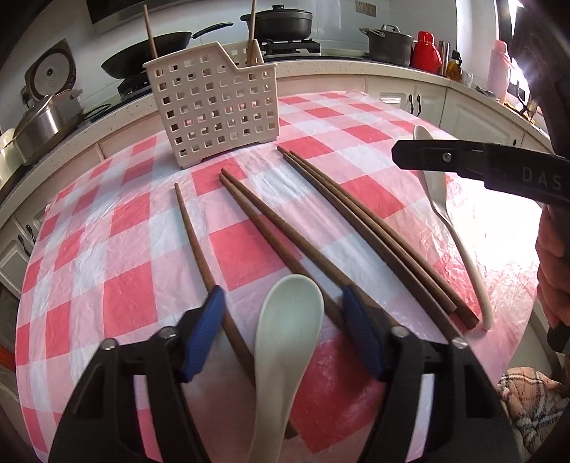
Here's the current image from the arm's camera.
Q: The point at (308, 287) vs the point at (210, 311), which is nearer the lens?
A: The point at (210, 311)
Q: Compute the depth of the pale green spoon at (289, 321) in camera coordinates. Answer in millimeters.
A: 112 mm
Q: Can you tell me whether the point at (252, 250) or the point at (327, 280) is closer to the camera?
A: The point at (327, 280)
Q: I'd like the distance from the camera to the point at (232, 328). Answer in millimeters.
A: 122 mm
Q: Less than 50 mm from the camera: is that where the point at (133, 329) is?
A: No
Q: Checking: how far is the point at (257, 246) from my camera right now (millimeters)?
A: 163 mm
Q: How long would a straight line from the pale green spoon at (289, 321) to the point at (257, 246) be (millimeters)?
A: 67 mm
